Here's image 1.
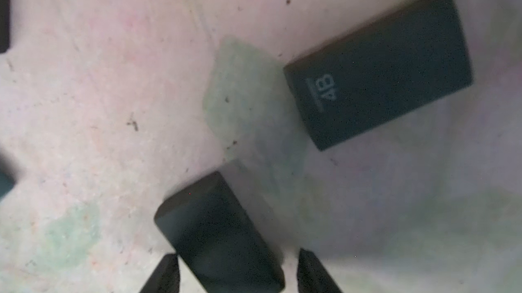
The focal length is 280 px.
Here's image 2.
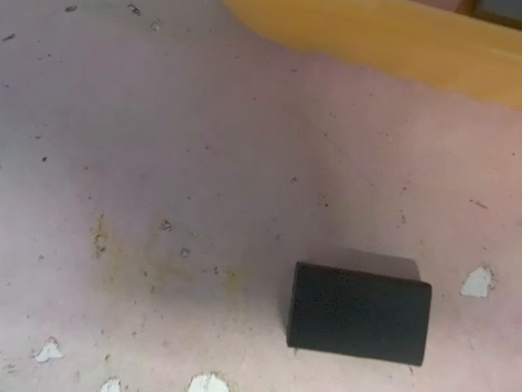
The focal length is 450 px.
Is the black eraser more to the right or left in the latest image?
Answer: right
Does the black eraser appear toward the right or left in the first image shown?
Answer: right
